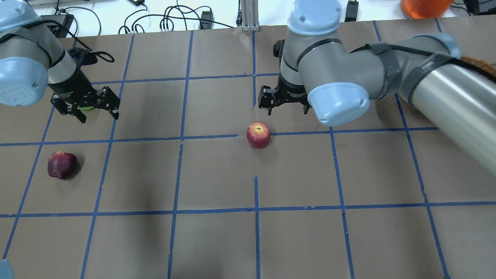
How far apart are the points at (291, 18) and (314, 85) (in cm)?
10.9
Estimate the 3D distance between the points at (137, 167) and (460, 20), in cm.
129.9
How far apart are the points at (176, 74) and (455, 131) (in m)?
0.881
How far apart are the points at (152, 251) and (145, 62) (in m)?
0.682
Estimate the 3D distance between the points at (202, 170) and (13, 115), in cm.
73.2
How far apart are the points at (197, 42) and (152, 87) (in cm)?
25.4
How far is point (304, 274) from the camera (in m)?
0.708
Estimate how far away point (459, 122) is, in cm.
31.3
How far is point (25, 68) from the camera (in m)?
0.431
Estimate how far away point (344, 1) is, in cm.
121.2
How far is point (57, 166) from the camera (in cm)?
80.7
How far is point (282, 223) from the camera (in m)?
0.766
